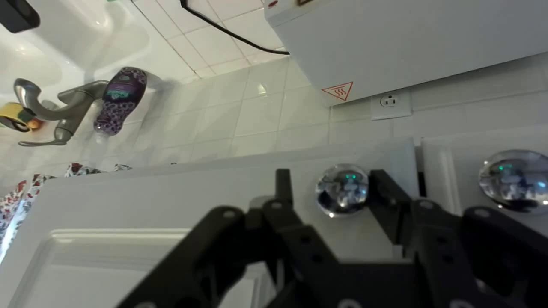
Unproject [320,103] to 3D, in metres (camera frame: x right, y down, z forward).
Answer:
(0.097, -0.108, 0.664)

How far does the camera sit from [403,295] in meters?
0.08

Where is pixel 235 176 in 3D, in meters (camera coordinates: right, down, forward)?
(-0.029, 0.016, 0.224)

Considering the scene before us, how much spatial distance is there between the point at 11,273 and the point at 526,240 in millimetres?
373

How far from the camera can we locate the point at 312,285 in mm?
75

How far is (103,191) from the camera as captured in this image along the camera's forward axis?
0.28 metres

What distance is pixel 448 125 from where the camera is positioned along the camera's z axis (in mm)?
521

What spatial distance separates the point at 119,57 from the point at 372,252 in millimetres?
981

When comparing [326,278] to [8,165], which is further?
[8,165]

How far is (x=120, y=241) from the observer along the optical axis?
0.24 meters

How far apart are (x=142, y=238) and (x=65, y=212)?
0.11m

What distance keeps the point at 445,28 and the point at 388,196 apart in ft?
1.31

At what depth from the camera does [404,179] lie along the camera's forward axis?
17.9 cm

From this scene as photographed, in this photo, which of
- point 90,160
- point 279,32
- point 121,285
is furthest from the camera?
point 90,160

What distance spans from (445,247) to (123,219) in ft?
0.77

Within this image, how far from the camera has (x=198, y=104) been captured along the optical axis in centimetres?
85.2

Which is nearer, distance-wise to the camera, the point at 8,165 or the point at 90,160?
the point at 90,160

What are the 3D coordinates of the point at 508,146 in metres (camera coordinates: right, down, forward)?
(0.118, -0.004, 0.159)

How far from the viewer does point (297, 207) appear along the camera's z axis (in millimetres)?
190

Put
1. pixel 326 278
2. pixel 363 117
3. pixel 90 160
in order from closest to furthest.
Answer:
pixel 326 278, pixel 363 117, pixel 90 160

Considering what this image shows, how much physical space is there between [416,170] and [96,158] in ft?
3.19

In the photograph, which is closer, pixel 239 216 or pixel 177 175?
pixel 239 216

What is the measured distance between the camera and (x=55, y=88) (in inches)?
42.32
